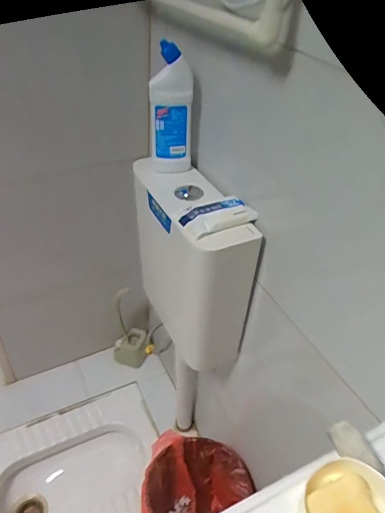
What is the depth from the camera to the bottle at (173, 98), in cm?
81.9
